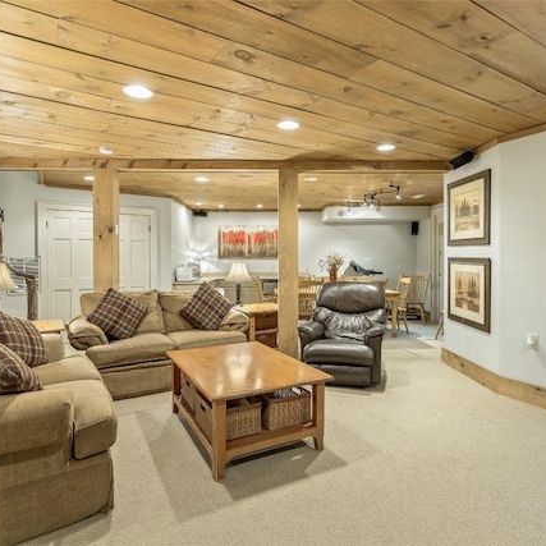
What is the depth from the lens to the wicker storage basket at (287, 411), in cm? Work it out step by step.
Edge pixels: (262, 410), (311, 410)
Actual span across the line of sight ≈ 30.8 cm
Span in pixels = 311 − 262 = 49 px
Focal length ≈ 390 px
Distance = focal length × actual span / span in pixels = 390 × 30.8 / 49 = 245.1 cm
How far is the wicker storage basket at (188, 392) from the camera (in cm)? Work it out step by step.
Edge pixels: (182, 373), (190, 411)
Actual span across the line of sight ≈ 27.6 cm
Span in pixels = √((190 − 182)² + (411 − 373)²) = 39 px
Distance = focal length × actual span / span in pixels = 390 × 27.6 / 39 = 276.0 cm
